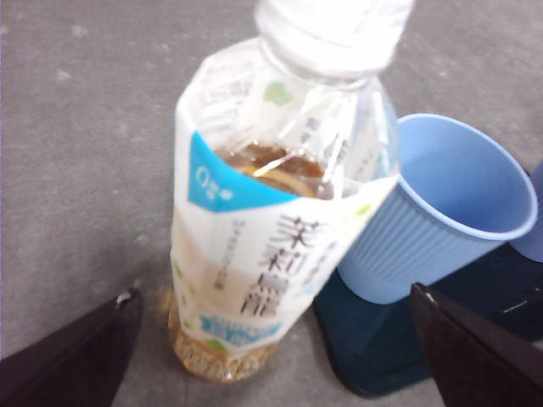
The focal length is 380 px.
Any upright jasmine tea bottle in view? Yes.
